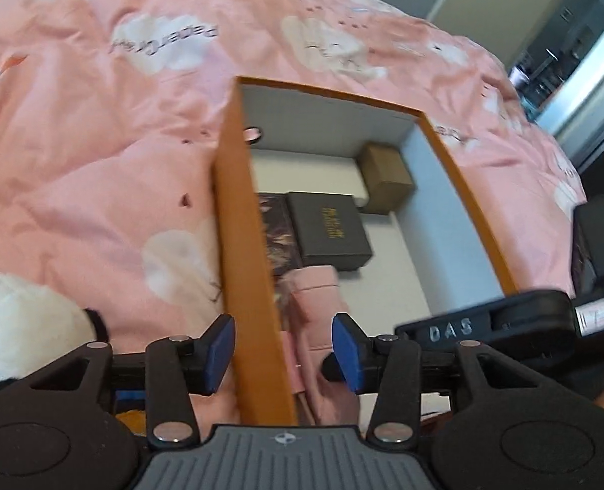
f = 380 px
Prompt: How far away does the pink bag at (318, 299) sit from the point where this was shot? Spell it out.
Response: Twenty-four centimetres.

Prompt: In this picture, how far from the camera is the pink duvet at (81, 148)? Spell it out.
Response: Thirty-one centimetres.

Prompt: Do you think the white plush toy at (27, 320) or point (319, 344) is closer to the camera?
Response: The white plush toy at (27, 320).

Prompt: Report the depth value at point (152, 99). Spell it out.
Response: Forty-one centimetres.

Prompt: Point (58, 32) closer than point (465, 2)?
Response: Yep.

Prompt: Estimate how far from the lens point (444, 196) is. Spell it out.
Response: Thirty-six centimetres.

